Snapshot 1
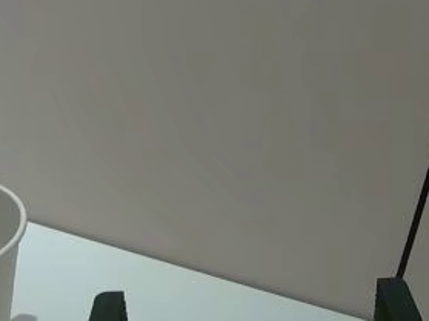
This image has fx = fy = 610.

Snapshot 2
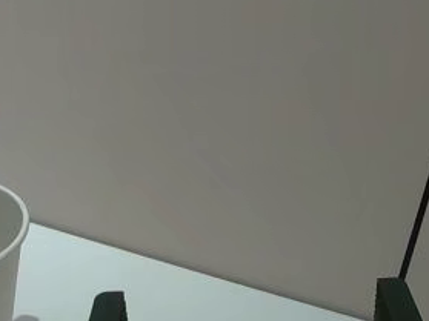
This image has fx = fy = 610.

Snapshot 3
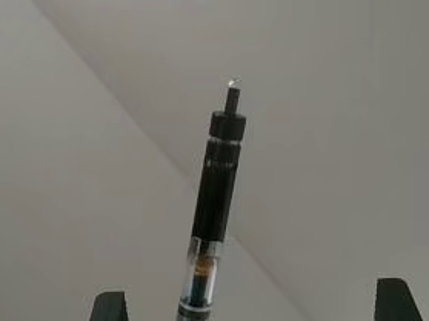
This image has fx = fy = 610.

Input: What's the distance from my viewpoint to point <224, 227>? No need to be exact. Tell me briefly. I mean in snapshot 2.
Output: 17 in, roughly.
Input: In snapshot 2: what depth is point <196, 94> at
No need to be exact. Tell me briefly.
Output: 15 in from the camera.
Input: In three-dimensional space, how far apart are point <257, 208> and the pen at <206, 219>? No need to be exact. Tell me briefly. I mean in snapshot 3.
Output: It's about 23 in.
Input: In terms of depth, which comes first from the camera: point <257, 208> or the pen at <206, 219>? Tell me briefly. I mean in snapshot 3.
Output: It's the pen at <206, 219>.
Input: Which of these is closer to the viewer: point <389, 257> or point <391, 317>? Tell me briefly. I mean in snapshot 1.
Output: Point <391, 317> is nearer.
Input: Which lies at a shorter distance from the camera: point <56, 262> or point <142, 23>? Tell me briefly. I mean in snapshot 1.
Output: Point <142, 23> is the nearer one.
